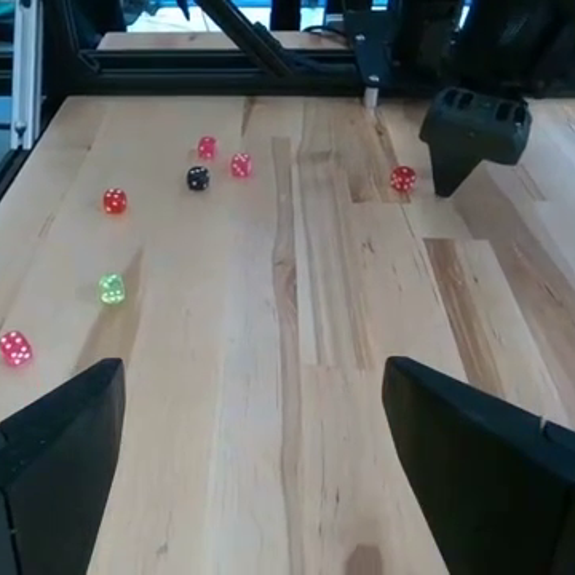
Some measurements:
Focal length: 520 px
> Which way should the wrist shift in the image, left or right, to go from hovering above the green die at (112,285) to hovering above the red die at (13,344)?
left
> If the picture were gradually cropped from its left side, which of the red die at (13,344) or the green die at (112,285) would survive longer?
the green die
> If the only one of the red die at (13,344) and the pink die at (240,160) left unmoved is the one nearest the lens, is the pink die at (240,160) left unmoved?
no
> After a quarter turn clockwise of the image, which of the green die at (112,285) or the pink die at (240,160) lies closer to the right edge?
the pink die
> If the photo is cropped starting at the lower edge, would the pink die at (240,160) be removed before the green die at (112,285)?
no
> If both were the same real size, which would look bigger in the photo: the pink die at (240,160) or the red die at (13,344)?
the red die
